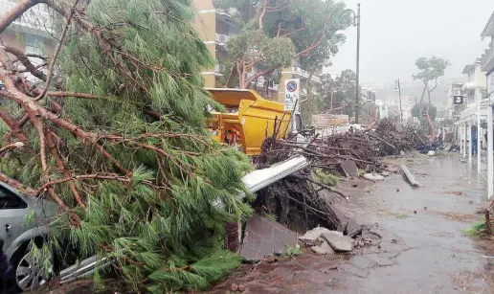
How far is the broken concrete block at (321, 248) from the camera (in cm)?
633.6
